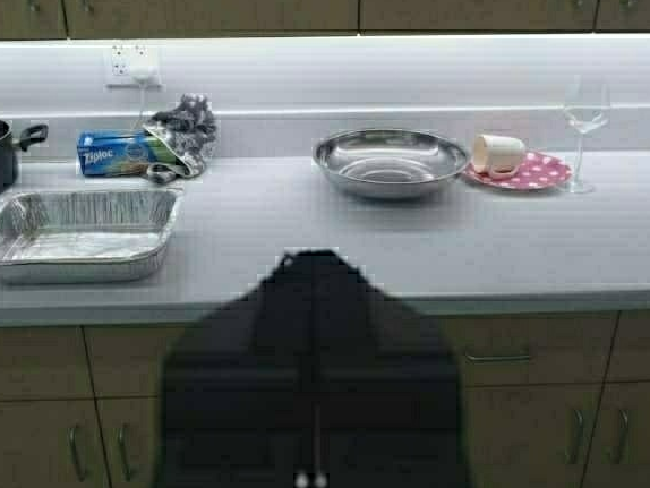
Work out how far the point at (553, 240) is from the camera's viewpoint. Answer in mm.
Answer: 1166 millimetres
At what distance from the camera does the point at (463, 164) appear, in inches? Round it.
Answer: 52 inches
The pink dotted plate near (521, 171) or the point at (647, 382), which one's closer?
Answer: the point at (647, 382)
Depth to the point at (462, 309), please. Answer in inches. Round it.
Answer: 41 inches
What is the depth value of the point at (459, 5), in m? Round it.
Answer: 1.07 metres
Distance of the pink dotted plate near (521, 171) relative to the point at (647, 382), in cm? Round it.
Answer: 48 centimetres
